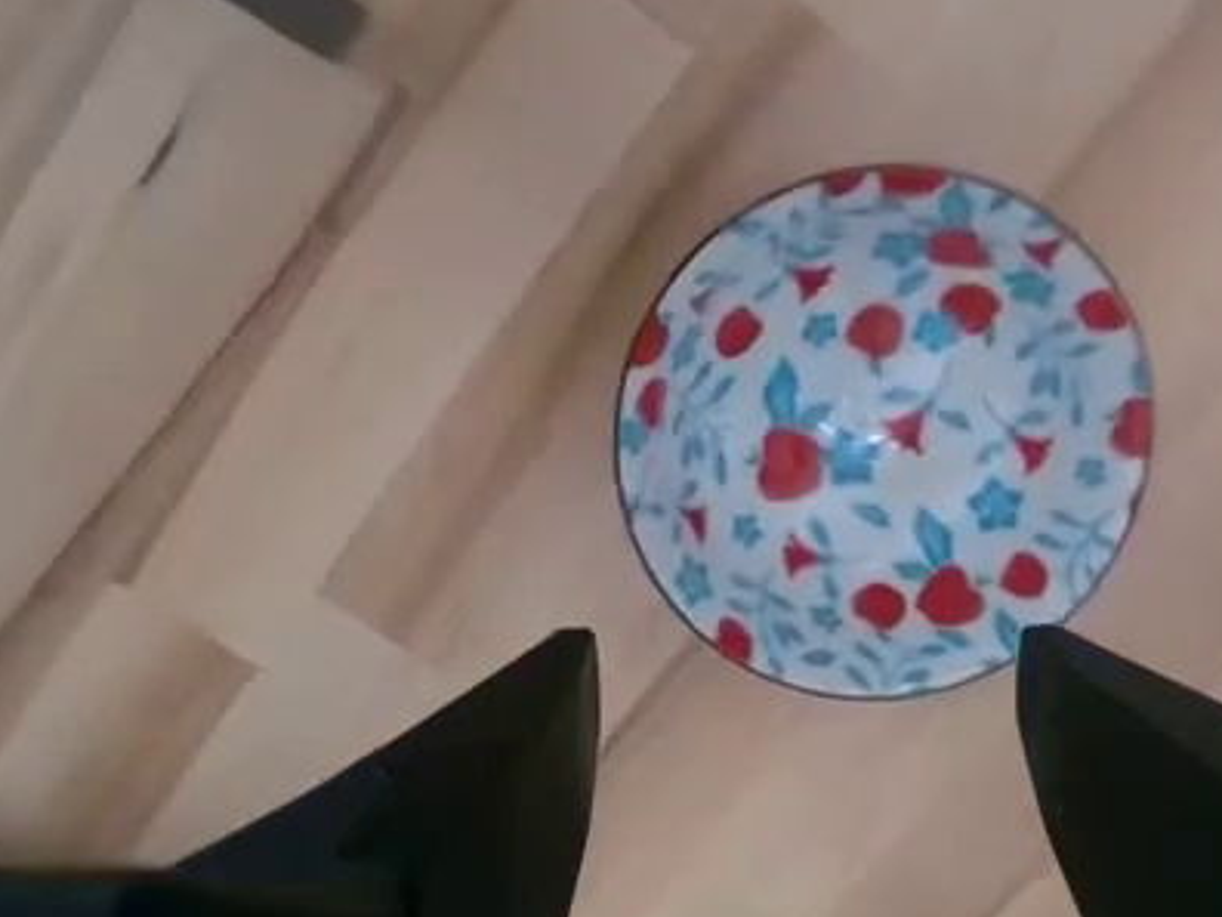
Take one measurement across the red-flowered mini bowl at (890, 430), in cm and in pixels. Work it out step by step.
True size ≈ 11.7 cm
Edges: (667, 598), (1098, 263)
Size in pixels = √((1098 − 667)² + (598 − 263)²) = 546 px
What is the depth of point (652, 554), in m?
0.223
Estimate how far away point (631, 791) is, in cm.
29.9
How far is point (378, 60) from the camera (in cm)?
24.4
